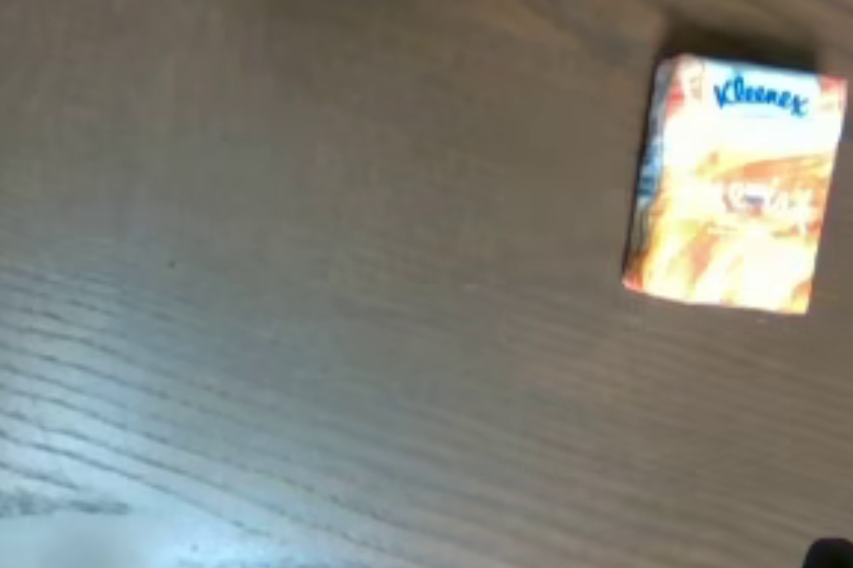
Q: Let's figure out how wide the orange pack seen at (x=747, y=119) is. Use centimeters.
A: 5.7 centimeters.
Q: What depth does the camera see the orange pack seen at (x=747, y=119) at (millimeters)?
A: 292 millimeters.
